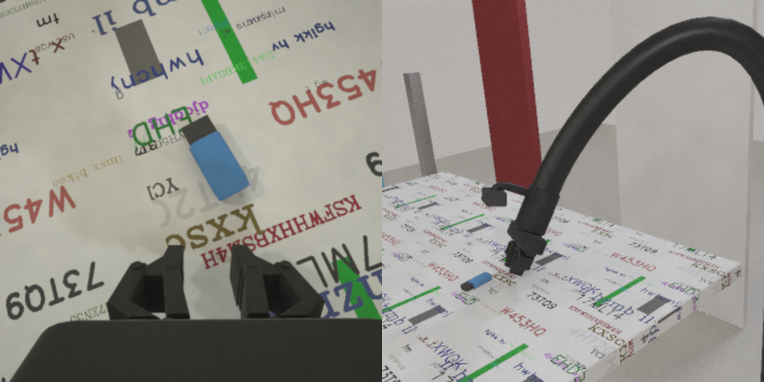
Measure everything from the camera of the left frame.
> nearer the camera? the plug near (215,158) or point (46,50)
The plug near (215,158).
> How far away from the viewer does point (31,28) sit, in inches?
6.9in.
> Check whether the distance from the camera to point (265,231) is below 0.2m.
Yes.
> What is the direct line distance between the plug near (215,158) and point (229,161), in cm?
0.9cm.
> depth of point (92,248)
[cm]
14.0cm.
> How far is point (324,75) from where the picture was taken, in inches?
5.9in.
